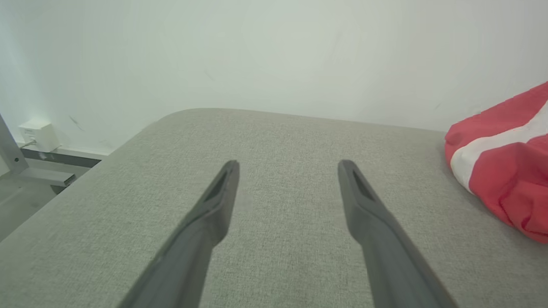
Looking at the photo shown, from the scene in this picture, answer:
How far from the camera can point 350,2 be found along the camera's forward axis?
0.514 metres

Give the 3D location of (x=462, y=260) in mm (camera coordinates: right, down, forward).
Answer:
(167, 95, 204)

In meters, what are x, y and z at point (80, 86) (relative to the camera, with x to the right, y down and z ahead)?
(-0.557, -0.196, 0.721)

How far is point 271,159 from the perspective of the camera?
32.9 centimetres

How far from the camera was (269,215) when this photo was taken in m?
0.247

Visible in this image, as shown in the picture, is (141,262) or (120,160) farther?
(120,160)

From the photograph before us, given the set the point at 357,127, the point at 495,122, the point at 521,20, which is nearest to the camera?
the point at 495,122

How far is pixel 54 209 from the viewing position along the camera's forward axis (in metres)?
0.270

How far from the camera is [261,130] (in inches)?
15.91

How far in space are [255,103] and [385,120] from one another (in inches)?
13.20

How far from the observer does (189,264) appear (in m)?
0.065

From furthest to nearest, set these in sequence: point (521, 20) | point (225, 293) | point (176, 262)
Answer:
point (521, 20) > point (225, 293) > point (176, 262)

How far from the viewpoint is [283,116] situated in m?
0.468

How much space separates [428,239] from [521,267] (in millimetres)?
82

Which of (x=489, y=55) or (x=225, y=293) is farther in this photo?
(x=489, y=55)

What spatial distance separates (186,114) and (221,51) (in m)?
0.225

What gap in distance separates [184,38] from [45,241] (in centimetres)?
52.1

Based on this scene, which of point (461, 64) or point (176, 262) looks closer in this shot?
point (176, 262)

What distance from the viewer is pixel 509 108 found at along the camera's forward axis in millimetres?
310

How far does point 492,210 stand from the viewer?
23.9 cm

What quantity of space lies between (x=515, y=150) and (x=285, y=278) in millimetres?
269

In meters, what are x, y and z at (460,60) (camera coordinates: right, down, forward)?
(0.417, -0.211, 0.525)

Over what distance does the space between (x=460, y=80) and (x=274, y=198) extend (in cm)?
55.6
